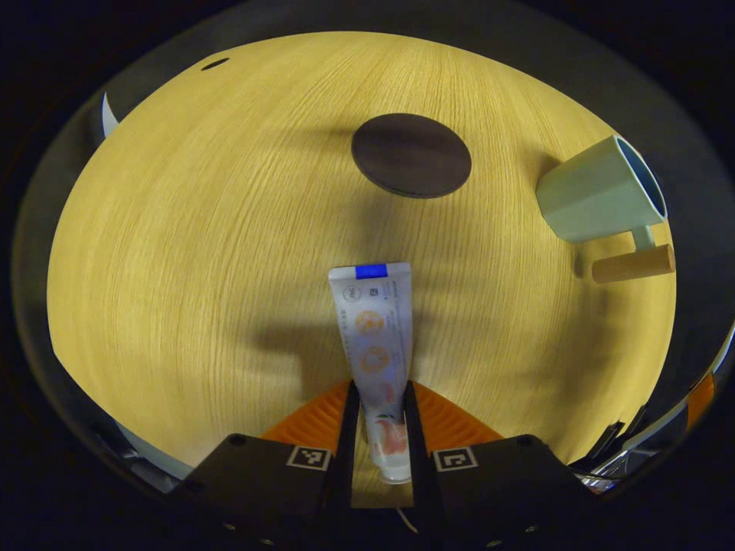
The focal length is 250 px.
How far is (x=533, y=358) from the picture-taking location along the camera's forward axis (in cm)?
15.7

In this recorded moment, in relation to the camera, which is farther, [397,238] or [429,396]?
[397,238]

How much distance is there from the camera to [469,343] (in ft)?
0.510

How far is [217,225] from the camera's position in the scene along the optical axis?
15.3 centimetres

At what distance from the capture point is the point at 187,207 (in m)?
0.153

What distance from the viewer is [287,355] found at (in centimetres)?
14.9

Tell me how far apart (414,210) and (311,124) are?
124 millimetres

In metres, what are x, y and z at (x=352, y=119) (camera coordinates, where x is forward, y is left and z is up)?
(0.170, 0.015, 0.152)

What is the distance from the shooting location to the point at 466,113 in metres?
0.180

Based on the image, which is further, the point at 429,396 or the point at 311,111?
the point at 311,111

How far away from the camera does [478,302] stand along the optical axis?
0.521 ft

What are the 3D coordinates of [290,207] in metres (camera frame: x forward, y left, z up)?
(0.158, 0.054, 0.054)

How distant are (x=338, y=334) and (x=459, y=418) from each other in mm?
94

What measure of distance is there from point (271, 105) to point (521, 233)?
0.264 meters

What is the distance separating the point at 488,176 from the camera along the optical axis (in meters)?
0.172

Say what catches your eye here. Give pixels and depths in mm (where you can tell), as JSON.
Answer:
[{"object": "dark round coaster", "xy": [411, 155], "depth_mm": 166}, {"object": "pale green cup", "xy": [599, 191]}, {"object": "white toothpaste tube", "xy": [373, 337]}, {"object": "wooden handle", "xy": [633, 263]}]

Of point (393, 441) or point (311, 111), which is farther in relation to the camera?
point (311, 111)

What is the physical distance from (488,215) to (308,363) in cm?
17.9
